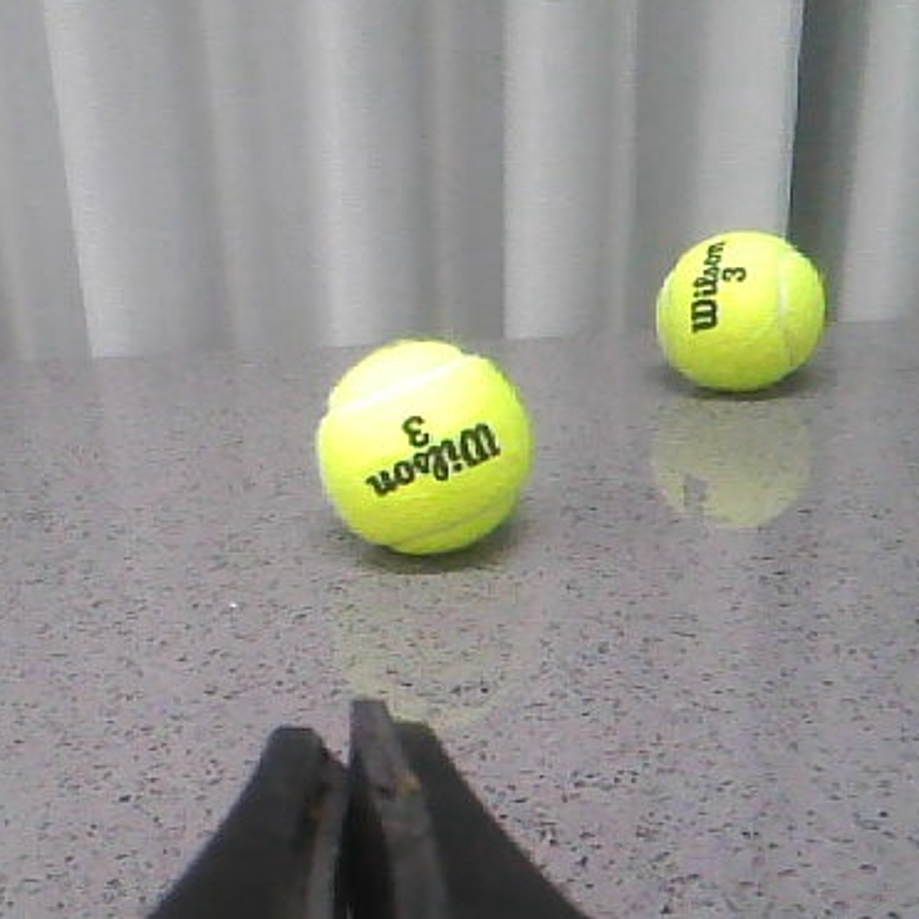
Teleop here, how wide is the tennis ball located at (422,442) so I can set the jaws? 2.5 inches
